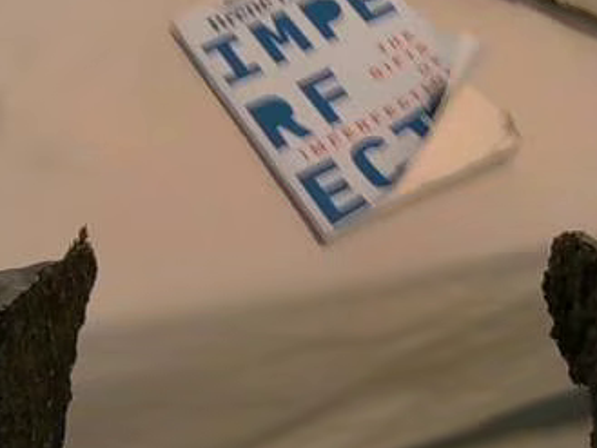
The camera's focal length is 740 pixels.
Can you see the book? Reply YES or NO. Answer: YES.
